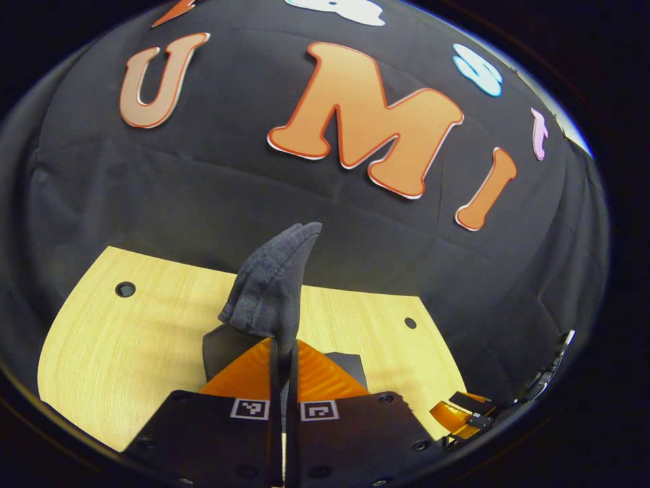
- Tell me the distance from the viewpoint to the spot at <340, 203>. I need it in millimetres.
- 557 mm
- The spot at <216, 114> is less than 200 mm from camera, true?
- no
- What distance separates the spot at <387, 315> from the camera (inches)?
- 29.0 in
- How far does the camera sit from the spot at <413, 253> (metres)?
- 0.706 m
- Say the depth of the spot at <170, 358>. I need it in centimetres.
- 31.7 cm
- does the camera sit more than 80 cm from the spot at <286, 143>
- no
